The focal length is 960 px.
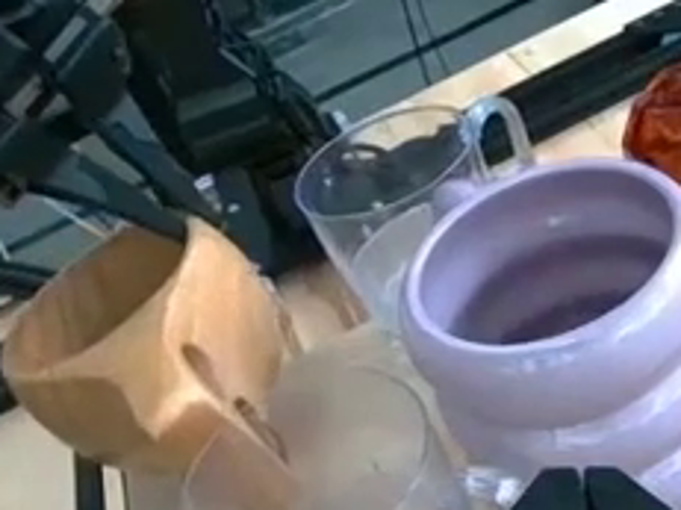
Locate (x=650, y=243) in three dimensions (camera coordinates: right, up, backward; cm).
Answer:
(8.4, 0.3, -25.2)

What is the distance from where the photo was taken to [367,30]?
3.36 meters

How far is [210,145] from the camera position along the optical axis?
755mm

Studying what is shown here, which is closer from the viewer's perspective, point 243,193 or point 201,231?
point 201,231

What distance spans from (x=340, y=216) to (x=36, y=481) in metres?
0.41

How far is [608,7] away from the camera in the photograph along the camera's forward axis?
90.0cm

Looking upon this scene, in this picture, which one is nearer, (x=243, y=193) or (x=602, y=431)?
(x=602, y=431)

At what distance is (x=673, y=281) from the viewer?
22.0 centimetres

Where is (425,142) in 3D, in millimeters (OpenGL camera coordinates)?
(36, 45, -395)

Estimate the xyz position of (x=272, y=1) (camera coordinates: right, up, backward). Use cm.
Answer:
(-21.3, 86.1, -344.4)

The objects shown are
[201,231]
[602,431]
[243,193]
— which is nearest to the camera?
[602,431]

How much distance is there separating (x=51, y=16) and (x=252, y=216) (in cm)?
44.9

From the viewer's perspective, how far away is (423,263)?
260mm

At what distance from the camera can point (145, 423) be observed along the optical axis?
0.34m

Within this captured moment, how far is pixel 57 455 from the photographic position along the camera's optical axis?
0.72 metres

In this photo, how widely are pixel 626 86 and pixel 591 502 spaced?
28.92 inches

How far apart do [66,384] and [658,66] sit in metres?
0.59

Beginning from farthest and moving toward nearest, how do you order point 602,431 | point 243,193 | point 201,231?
point 243,193 → point 201,231 → point 602,431

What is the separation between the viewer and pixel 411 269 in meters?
0.26

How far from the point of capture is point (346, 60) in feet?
10.66

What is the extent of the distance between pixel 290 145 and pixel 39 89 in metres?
0.42

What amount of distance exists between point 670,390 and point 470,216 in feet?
0.26
